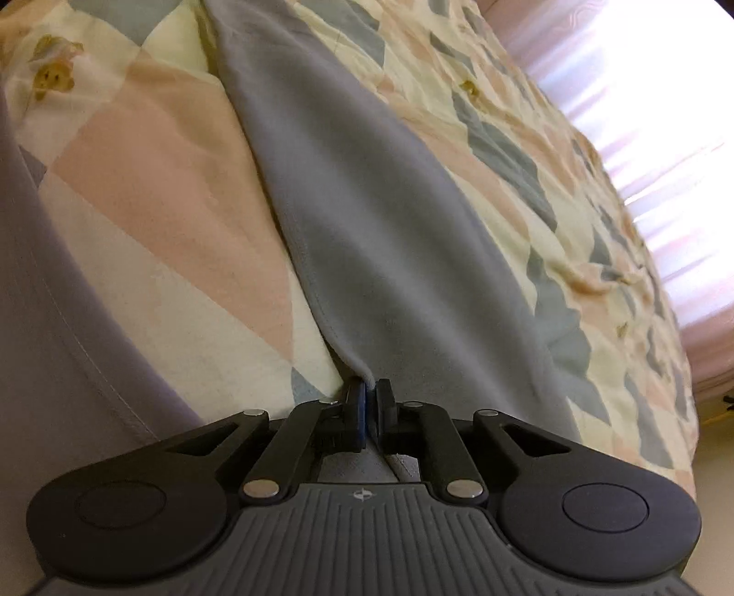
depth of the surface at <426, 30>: About 0.428 m
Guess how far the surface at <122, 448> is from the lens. About 0.081 m
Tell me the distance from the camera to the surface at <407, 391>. About 0.149 m
